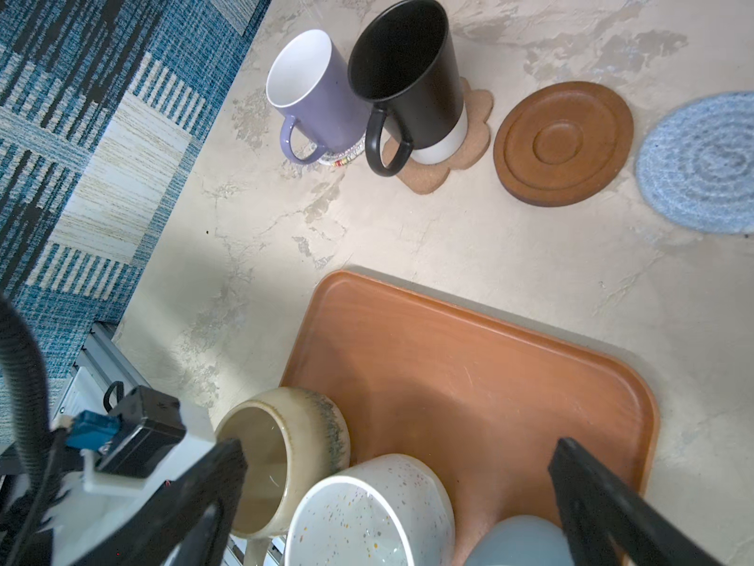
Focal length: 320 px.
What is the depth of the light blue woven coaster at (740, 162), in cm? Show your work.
Physical size: about 10.2 cm
Edge pixels: (740, 92), (740, 232)
Apparent size = 232 - 92 = 140 px
Depth = focal length * physical size / apparent size = 320 * 10.2 / 140 = 23.3 cm
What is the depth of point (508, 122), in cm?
30.2
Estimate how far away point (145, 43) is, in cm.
51.7
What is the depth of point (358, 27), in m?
0.456
